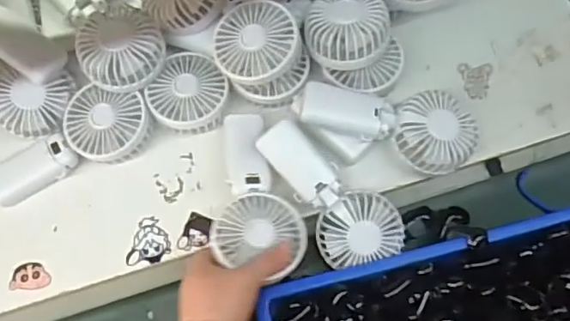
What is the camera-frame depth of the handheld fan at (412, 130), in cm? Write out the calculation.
Opposite edges: (309, 82), (473, 152)
Physical size across the line of sight: about 18.8 cm
Apparent size = sqrt((473 - 309)^2 + (152 - 82)^2) = 178 px
Focal length: about 560 px
Distance from the camera = focal length * physical size / apparent size = 560 * 18.8 / 178 = 59.1 cm
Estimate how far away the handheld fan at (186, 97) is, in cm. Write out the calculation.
Opposite edges: (143, 91), (229, 91)
Physical size across the line of sight: about 9.3 cm
Apparent size = 229 - 143 = 86 px
Distance from the camera = focal length * physical size / apparent size = 560 * 9.3 / 86 = 60.6 cm
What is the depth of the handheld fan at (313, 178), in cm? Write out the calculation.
Opposite edges: (291, 120), (375, 260)
Physical size across the line of sight: about 16.6 cm
Apparent size = sqrt((375 - 291)^2 + (260 - 120)^2) = 163 px
Distance from the camera = focal length * physical size / apparent size = 560 * 16.6 / 163 = 57.0 cm
